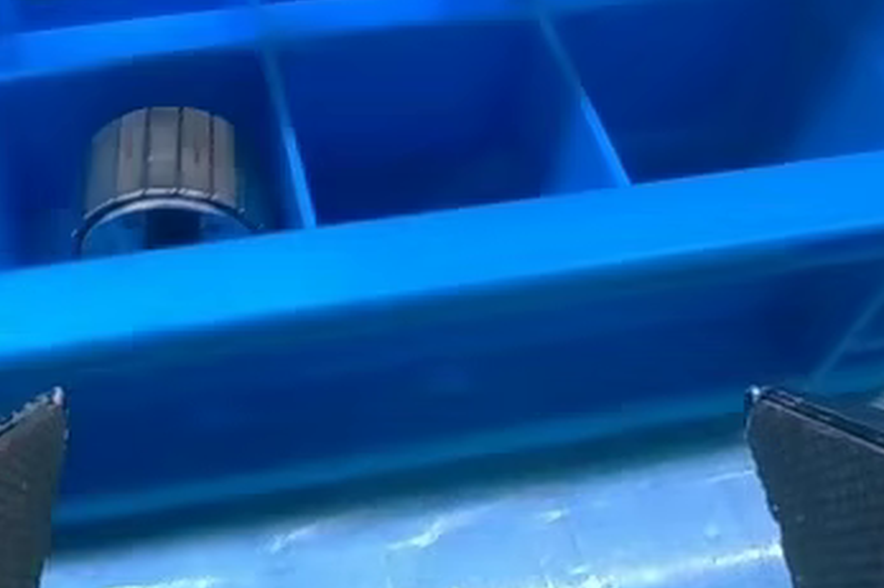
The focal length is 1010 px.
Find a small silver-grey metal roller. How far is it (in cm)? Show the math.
Location: (169, 176)
Edge pixels: (85, 187), (246, 165)
Size in the image = √((246 − 85)² + (187 − 165)²) = 162 px
True size ≈ 2.8 cm
Distance from the camera = focal length × true size / size in the image = 1010 × 2.8 / 162 = 17.5 cm
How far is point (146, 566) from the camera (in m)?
0.169
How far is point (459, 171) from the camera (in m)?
0.208
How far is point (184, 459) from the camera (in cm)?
15.5
